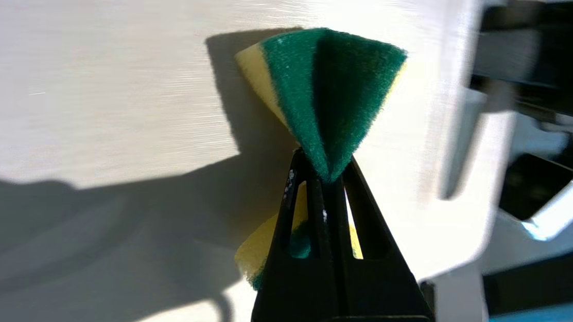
The image puts the spot at x=320, y=268 at a depth of 78 millimeters.
From the spot at x=290, y=304 to the spot at x=320, y=268 it is 12 millimeters.
The spot at x=290, y=304 appears at a camera distance of 70 millimeters.
Seen from the camera, the spot at x=288, y=281 lies at a depth of 75 millimeters.
In this image, the depth of the spot at x=297, y=285 is roughly 74 millimeters.
